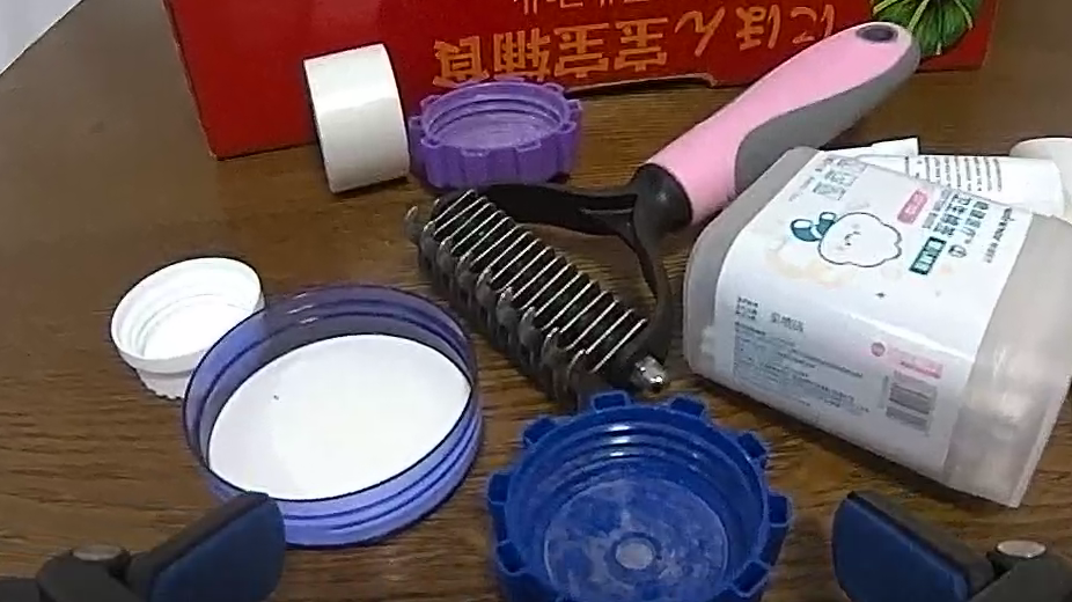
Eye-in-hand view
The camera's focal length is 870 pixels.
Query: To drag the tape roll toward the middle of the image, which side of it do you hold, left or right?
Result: Right
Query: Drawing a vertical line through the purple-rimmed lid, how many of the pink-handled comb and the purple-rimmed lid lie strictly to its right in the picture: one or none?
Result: One
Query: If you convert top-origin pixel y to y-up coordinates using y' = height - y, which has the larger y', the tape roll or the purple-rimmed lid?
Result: The tape roll
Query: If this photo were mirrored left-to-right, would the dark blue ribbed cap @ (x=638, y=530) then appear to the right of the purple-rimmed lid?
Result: No
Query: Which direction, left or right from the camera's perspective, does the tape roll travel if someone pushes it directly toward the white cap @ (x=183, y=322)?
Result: Left
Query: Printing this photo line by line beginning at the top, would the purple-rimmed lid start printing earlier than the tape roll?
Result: No
